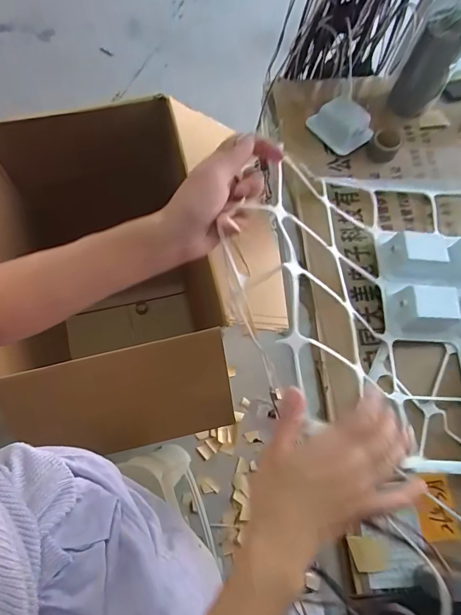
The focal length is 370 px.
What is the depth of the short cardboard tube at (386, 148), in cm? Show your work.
Opposite edges: (366, 147), (400, 146)
Physical size ≈ 4.6 cm
Apparent size = √((400 - 366)² + (147 - 146)²) = 34 px
Depth = focal length × physical size / apparent size = 370 × 4.6 / 34 = 50.1 cm
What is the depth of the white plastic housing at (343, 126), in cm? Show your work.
Opposite edges: (322, 105), (362, 145)
Physical size ≈ 7.7 cm
Apparent size = √((362 - 322)² + (145 - 105)²) = 57 px
Depth = focal length × physical size / apparent size = 370 × 7.7 / 57 = 50.0 cm
